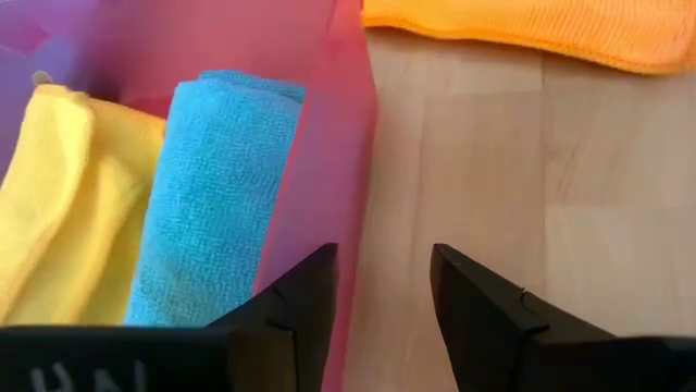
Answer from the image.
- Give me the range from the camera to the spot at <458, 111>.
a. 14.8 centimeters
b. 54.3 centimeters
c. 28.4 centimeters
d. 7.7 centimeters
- a.
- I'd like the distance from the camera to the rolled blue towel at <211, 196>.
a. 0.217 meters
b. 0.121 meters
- b.
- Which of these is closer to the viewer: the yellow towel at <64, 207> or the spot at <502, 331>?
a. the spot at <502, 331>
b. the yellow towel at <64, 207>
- a.
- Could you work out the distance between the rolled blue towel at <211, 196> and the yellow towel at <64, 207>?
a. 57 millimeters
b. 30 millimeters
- a.
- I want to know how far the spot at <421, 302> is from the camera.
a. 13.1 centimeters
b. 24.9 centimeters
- a.
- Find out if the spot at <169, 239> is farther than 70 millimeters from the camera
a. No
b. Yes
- b.
